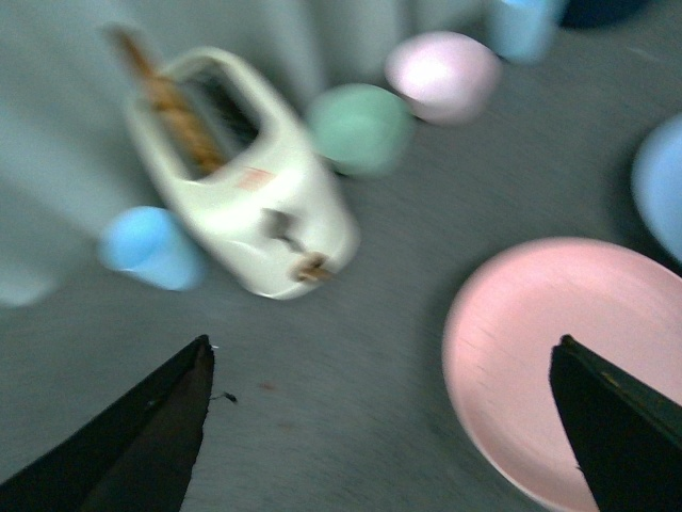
Which is farther from the spot the photo was taken from, the point at (478, 265) or the point at (559, 405)? Format: JSON

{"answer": "point at (478, 265)"}

If I'm looking through this camera, how far away is the point at (504, 348), in centimetres? A rough figure will do. Format: JSON

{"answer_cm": 39}

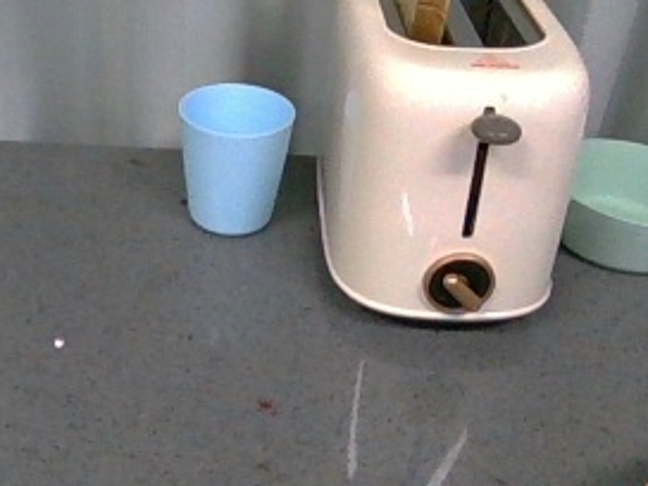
Which is farther from the spot the photo was taken from, the point at (120, 148) or the point at (184, 258)? Format: JSON

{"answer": "point at (120, 148)"}

If I'm looking through this camera, how far away is the point at (449, 65), in centimetres? A rough figure will do. Format: JSON

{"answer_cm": 50}

